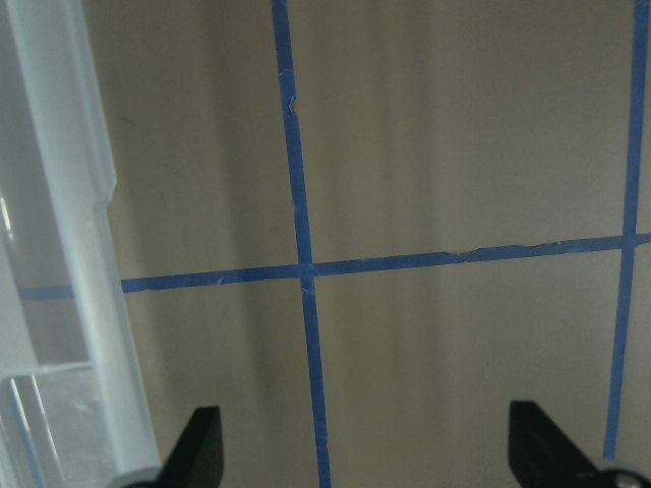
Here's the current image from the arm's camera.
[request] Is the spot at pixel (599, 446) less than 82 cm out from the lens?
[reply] yes
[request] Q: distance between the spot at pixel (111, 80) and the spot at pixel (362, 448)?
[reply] 329 mm
